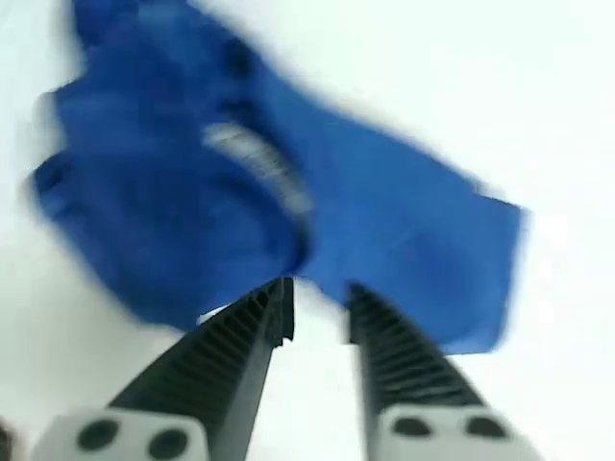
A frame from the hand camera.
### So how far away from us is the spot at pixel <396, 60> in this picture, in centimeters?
21.9 centimeters

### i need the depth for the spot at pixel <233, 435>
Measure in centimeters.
8.7 centimeters

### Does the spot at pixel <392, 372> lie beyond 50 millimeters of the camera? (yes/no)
yes

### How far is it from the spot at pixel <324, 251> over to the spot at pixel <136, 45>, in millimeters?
134 millimeters

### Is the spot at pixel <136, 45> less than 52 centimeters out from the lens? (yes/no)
yes

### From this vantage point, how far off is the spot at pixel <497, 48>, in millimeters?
218 millimeters

